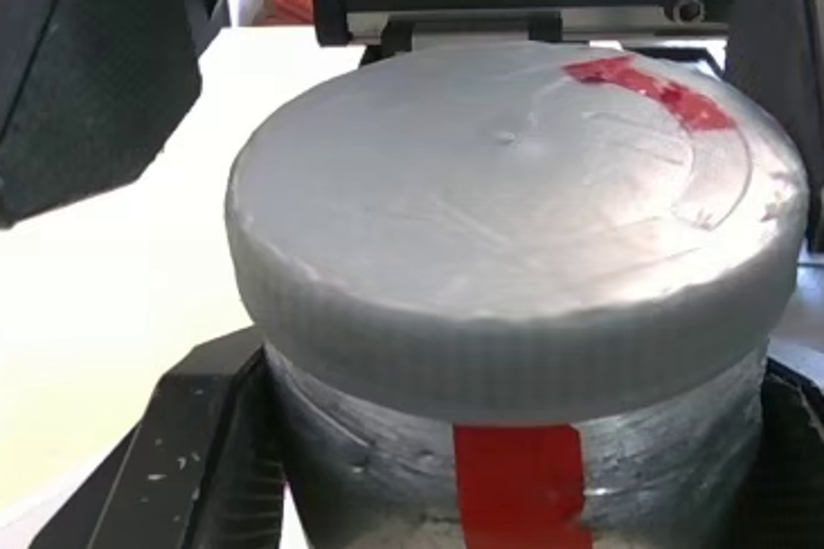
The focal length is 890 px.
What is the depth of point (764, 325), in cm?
6.5
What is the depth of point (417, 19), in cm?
13.4
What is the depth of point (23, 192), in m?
0.09
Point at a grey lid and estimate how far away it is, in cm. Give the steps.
Pixel: (485, 235)
Endpoints: (230, 234), (800, 234)
Apparent span = 800 - 230 = 570 px
Actual span ≈ 4.3 cm
Depth = focal length × actual span / apparent span = 890 × 4.3 / 570 = 6.7 cm
